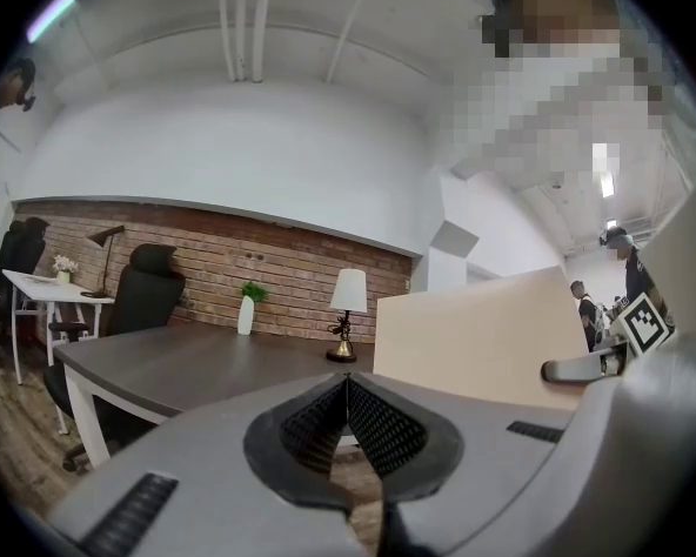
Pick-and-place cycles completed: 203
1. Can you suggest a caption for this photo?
A gripper's view of an office with desks along a brick-patterned wall.
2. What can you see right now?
I see an office with a dark-topped desk holding a lamp and a plant in a white vase, black office chairs, a brick-patterned wall, a beige panel and a few people on the right, with black gripper fingers in front of me.
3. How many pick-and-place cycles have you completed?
I have completed 203 pick-and-place cycles.
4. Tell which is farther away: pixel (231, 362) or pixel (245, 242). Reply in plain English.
Seen from the camera, of pixel (231, 362) and pixel (245, 242) the further one is pixel (245, 242).
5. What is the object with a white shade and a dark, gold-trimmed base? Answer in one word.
Lamp
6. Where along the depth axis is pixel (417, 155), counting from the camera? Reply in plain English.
The estimated depth of pixel (417, 155) from the camera is 145.3 cm.
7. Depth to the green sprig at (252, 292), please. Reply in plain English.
The green sprig at (252, 292) is at a depth of 86.8 cm.
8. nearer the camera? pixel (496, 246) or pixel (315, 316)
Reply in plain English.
Comparing how far pixel (496, 246) and pixel (315, 316) are from the camera, the nearer is pixel (315, 316).
